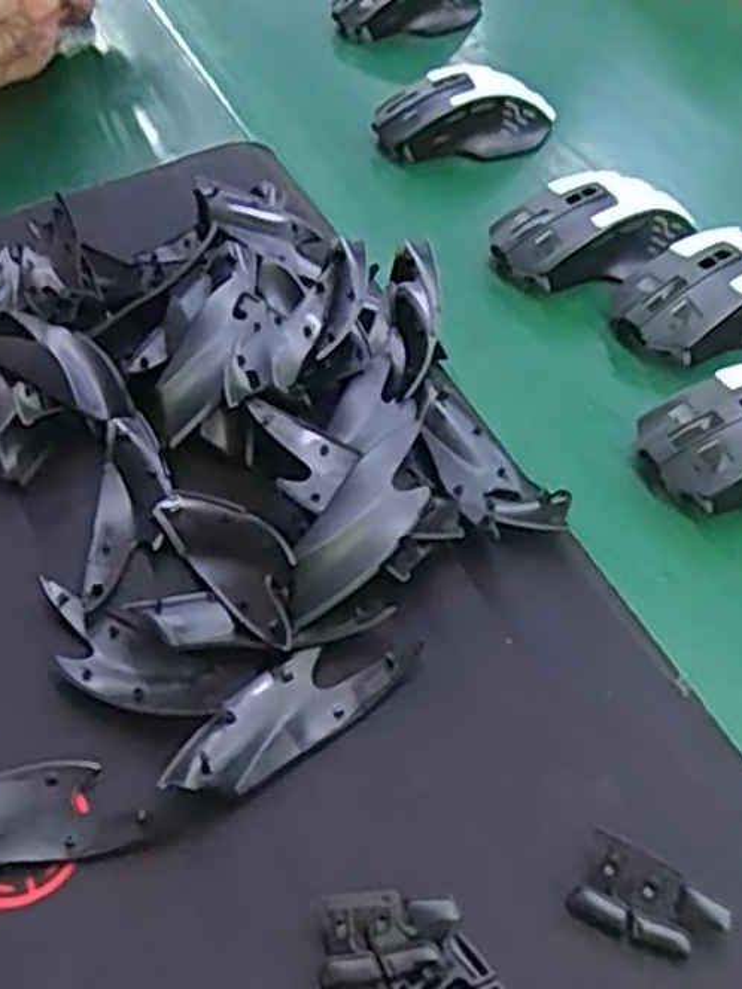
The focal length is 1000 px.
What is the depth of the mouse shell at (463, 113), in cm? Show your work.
Edge pixels: (372, 120), (555, 114)
Real size ≈ 11.8 cm
Size in pixels = √((555 - 372)² + (120 - 114)²) = 183 px
Distance = focal length · real size / size in pixels = 1000 · 11.8 / 183 = 64.5 cm
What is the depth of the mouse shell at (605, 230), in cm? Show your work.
Edge pixels: (511, 279), (649, 183)
Real size ≈ 9.2 cm
Size in pixels = √((649 - 511)² + (279 - 183)²) = 168 px
Distance = focal length · real size / size in pixels = 1000 · 9.2 / 168 = 54.8 cm
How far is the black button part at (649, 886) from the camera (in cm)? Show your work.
Edge pixels: (587, 866), (728, 931)
Real size ≈ 4.7 cm
Size in pixels = √((728 - 587)² + (931 - 866)²) = 155 px
Distance = focal length · real size / size in pixels = 1000 · 4.7 / 155 = 30.3 cm
